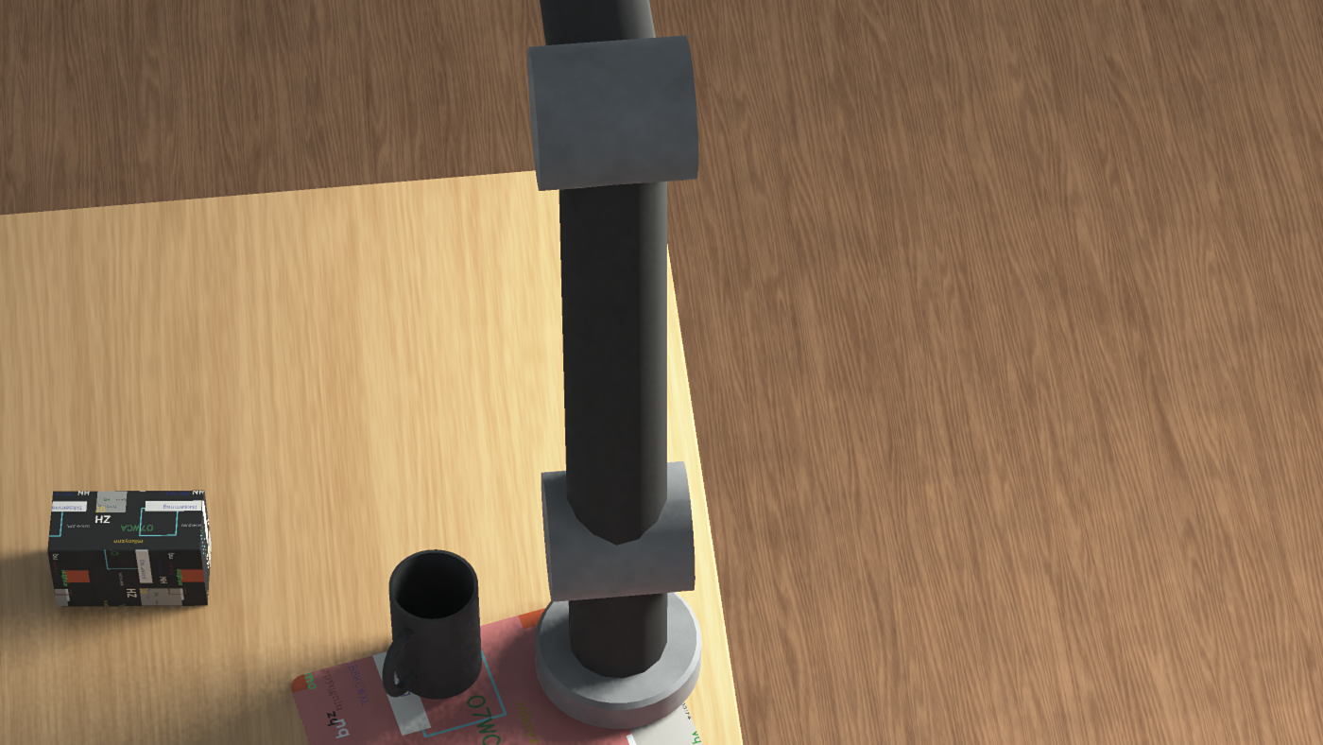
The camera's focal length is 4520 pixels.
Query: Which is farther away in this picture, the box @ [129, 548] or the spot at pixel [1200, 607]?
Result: spot at pixel [1200, 607]
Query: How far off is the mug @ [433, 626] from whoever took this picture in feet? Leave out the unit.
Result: 12
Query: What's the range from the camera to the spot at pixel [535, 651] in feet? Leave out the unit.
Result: 12
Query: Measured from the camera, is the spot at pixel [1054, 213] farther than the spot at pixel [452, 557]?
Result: Yes.
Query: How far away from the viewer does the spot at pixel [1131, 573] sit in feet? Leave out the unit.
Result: 16
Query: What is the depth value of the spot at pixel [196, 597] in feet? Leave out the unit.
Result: 12
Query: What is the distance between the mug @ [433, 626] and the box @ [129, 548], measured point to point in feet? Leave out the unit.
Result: 1
